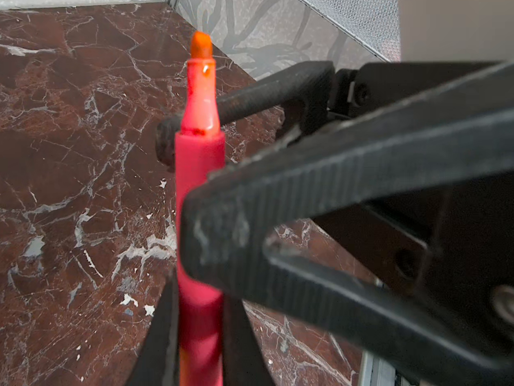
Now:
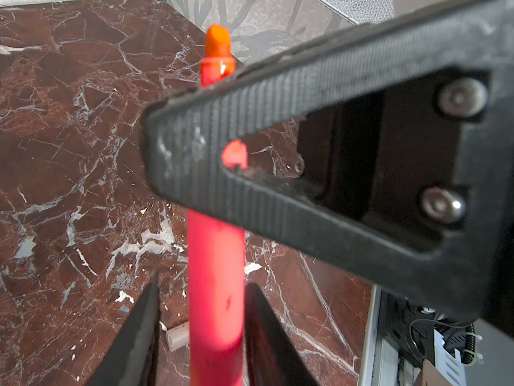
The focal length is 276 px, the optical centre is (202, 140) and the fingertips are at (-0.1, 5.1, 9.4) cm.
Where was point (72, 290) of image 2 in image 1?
[78, 291]
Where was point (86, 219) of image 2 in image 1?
[94, 222]
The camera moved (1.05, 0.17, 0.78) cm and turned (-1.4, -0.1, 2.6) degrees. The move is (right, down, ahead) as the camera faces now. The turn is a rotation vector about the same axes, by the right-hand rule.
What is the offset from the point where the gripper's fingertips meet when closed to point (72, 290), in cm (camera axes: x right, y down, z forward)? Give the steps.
Match in image 1: (78, 291)
Lens distortion: small
Corrected for the turn = (78, 291) rotated by (1.4, 0.1, -2.6) degrees = (87, 288)
Disparity in x = 87 − 72 = 15 px
Pixels from centre = 87 − 202 = -115 px
Depth = (focal length × move right − pixels from centre × move ahead) ÷ disparity = (276 × 1.05 − (-115) × 0.78) ÷ 15 = (289.8 − (-89.7)) ÷ 15 = 379.5 ÷ 15 = 25.3 cm
Right of the camera ≈ -12.0 cm
Down from the camera ≈ 12.8 cm
From the fingertips = (right, down, depth) − fingertips = (-12.0, 12.8, 25.3) − (-0.1, 5.1, 9.4) = (-11.9, 7.7, 15.9) cm
Between the fingers? no
